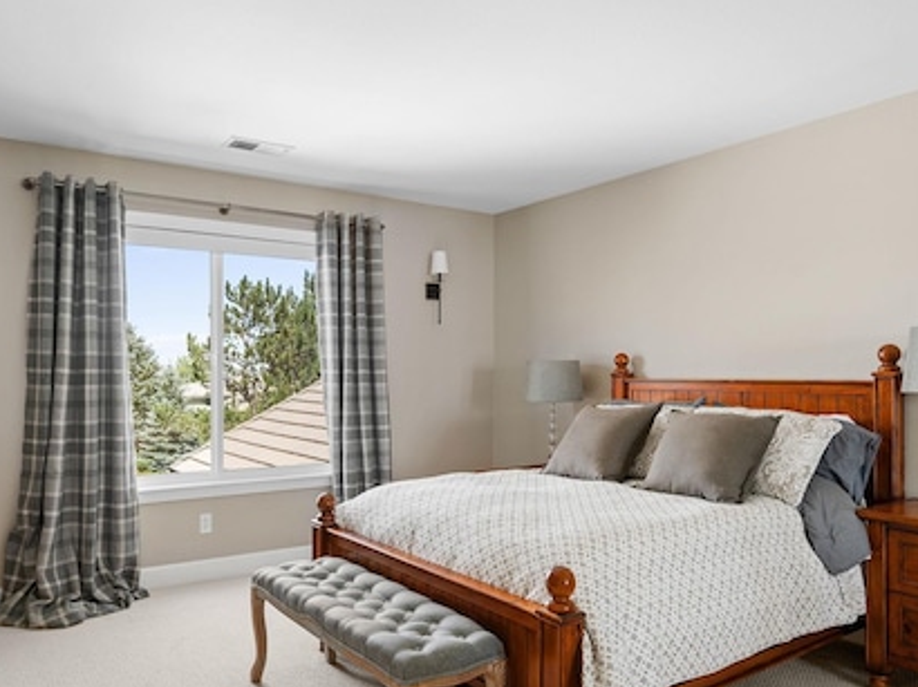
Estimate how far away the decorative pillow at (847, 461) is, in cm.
310.4
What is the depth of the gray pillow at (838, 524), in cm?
290.8
